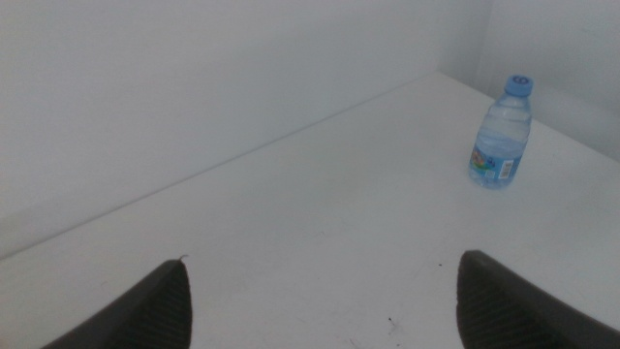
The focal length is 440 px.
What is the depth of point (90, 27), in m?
0.491
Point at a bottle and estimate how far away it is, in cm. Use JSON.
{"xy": [502, 135], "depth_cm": 57.0}
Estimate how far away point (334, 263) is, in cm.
55.5
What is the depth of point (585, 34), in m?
0.759
